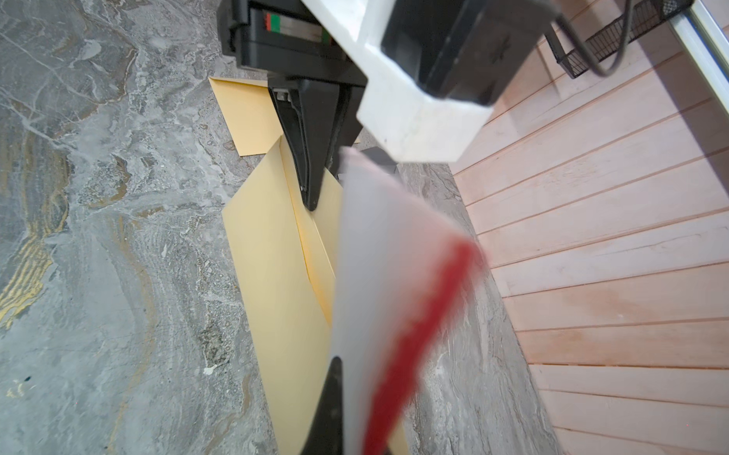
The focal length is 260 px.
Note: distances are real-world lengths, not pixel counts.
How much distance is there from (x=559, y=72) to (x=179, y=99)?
635mm

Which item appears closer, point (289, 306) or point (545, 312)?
point (289, 306)

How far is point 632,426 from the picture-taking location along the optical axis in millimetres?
496

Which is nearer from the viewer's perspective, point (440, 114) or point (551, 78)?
point (440, 114)

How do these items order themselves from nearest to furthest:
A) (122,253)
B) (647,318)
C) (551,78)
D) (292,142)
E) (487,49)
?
1. (487,49)
2. (292,142)
3. (122,253)
4. (647,318)
5. (551,78)

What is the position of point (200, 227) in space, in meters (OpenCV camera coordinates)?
(-0.173, 0.000, 0.262)

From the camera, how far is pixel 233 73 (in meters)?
0.346

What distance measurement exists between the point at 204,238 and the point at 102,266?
8.0 cm

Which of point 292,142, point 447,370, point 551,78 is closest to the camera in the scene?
point 292,142

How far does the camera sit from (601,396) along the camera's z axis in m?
0.519

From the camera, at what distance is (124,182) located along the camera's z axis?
0.764 feet

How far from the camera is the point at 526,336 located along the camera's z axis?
0.591 metres

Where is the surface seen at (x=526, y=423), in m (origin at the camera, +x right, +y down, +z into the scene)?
(0.290, 0.328, 0.496)

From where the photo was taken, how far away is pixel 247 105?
342mm

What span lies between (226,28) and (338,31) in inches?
2.62

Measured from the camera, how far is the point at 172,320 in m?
0.225

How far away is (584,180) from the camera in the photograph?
50.2 cm

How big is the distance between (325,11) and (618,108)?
583 millimetres

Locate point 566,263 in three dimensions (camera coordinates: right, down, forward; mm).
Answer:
(388, 64, 533)

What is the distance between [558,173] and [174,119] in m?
0.636

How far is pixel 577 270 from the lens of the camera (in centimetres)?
52.2

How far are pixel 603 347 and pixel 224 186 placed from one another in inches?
26.81
